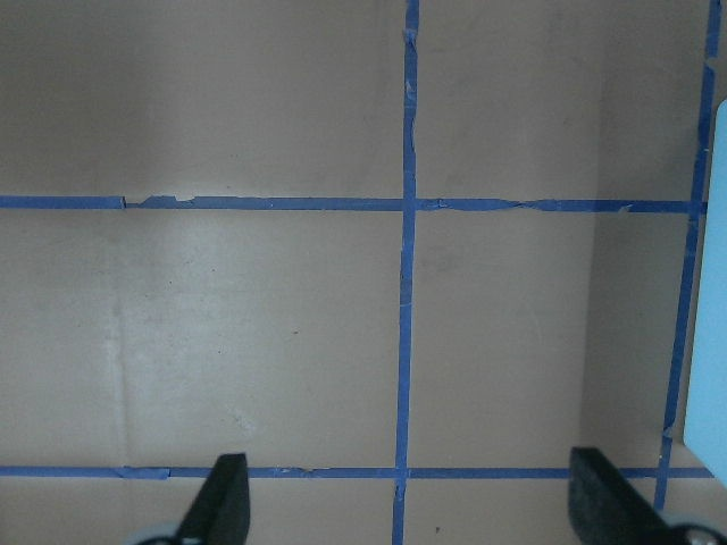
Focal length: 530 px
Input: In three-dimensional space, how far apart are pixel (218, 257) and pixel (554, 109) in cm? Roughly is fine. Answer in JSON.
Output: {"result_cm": 30}
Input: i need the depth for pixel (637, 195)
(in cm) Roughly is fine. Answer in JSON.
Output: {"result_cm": 44}
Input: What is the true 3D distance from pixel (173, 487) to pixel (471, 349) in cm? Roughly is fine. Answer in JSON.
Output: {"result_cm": 29}
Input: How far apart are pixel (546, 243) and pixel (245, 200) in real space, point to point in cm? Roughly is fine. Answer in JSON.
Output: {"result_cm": 25}
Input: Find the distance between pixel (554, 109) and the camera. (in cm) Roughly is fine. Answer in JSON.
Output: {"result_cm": 42}
